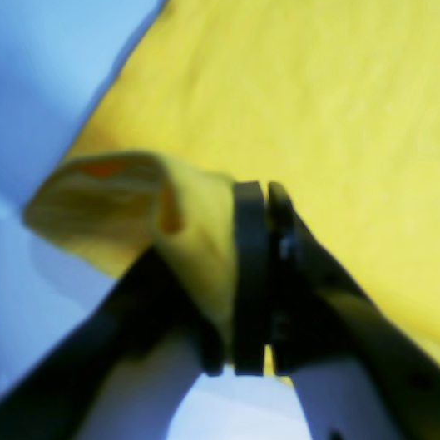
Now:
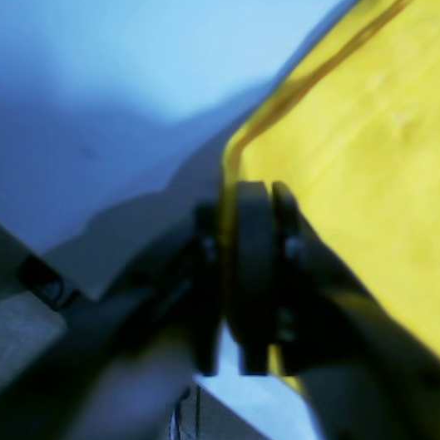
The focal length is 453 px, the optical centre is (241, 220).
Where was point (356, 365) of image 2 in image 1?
on the gripper
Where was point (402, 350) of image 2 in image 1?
on the gripper
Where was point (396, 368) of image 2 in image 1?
on the gripper
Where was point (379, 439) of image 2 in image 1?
on the gripper
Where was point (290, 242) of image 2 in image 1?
on the gripper
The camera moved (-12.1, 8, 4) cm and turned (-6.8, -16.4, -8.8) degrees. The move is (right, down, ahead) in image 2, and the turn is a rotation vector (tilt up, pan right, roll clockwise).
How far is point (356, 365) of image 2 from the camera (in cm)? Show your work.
Match in image 1: it moves with the camera, so can't triangulate
Estimated depth ≈ 6.9 cm
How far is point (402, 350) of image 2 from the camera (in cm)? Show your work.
Match in image 1: it moves with the camera, so can't triangulate
Estimated depth ≈ 6.8 cm
